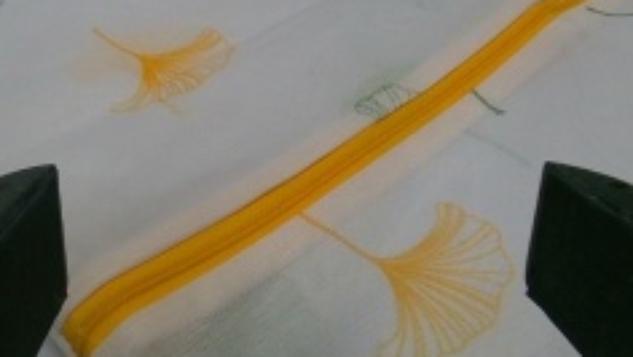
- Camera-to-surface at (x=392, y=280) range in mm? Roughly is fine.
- I'd estimate 158 millimetres.
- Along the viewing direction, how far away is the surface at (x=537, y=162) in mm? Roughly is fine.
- Close to 191 millimetres.
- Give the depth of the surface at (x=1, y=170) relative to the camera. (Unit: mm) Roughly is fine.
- Close to 171 millimetres.
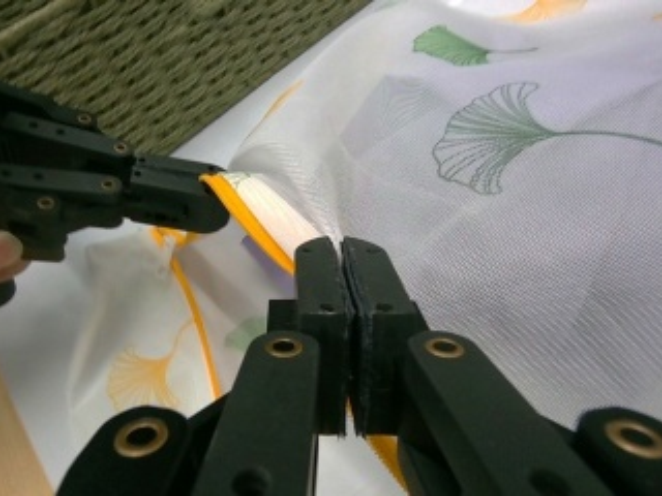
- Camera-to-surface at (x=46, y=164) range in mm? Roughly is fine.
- I'd estimate 161 millimetres.
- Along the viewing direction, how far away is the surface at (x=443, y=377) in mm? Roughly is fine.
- Close to 65 millimetres.
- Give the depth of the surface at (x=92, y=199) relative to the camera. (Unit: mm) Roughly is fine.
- Close to 148 millimetres.
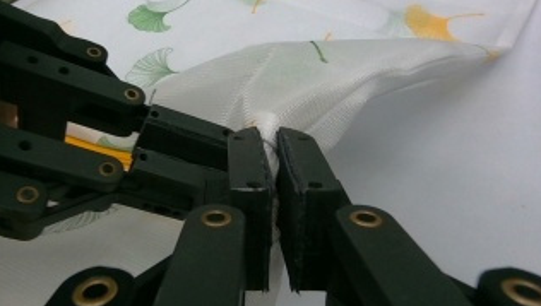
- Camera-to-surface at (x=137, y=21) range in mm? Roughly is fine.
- I'd estimate 312 millimetres.
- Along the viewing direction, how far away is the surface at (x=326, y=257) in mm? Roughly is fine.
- Close to 81 millimetres.
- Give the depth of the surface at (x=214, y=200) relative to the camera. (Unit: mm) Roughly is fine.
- Close to 87 millimetres.
